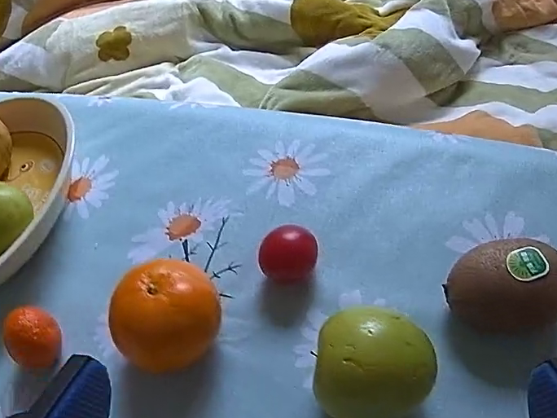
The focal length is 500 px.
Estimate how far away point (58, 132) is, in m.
0.352
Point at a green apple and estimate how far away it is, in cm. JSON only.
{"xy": [375, 366], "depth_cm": 19.3}
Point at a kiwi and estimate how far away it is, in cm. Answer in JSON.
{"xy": [510, 284], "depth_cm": 22.3}
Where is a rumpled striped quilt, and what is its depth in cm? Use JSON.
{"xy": [314, 15], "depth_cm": 69.2}
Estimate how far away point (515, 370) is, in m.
0.232
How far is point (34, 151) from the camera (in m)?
0.359
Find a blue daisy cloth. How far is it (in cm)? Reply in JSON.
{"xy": [396, 187], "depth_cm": 30.9}
